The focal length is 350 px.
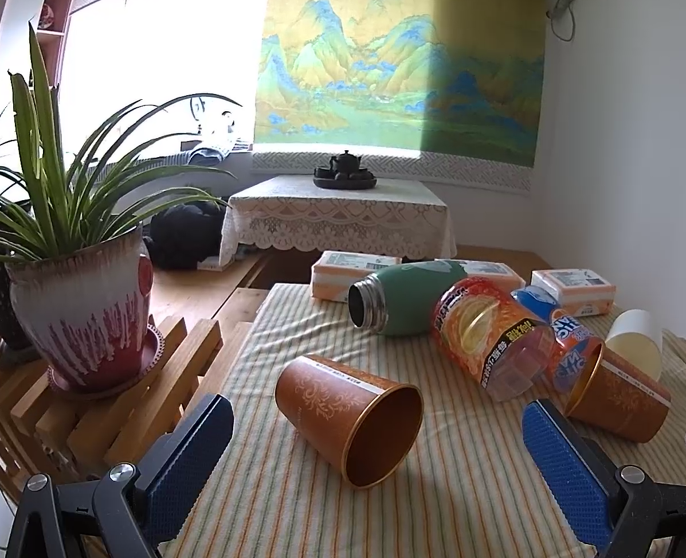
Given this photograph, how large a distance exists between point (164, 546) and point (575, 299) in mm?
523

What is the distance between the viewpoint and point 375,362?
33.8 cm

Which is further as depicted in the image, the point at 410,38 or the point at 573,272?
the point at 410,38

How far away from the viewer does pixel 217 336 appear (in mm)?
436

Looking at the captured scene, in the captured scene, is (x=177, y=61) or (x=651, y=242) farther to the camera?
(x=177, y=61)

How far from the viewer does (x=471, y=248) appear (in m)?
1.785

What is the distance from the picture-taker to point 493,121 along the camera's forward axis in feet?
5.135

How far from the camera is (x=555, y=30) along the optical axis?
4.189ft

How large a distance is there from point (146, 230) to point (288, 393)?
4.911 feet

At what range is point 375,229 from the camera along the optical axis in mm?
1109

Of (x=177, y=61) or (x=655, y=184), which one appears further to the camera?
(x=177, y=61)

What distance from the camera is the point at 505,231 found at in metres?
1.786

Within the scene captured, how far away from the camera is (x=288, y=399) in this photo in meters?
0.230

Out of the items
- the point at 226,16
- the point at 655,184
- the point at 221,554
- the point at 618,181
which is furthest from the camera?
the point at 226,16

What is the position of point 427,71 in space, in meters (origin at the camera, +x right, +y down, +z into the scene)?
(0.394, -1.037, 1.500)

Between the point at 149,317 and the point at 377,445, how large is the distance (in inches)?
14.68

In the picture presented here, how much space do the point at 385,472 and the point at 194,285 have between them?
1.165 meters

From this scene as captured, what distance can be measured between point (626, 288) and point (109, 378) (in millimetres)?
1471

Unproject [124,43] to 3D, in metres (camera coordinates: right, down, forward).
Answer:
(-1.599, -1.663, 1.727)

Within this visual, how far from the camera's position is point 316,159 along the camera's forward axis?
1694 mm

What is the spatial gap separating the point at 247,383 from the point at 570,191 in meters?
1.695

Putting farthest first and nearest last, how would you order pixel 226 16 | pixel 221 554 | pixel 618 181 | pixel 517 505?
pixel 226 16, pixel 618 181, pixel 517 505, pixel 221 554

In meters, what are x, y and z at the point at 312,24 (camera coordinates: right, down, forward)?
(-0.187, -1.281, 1.440)
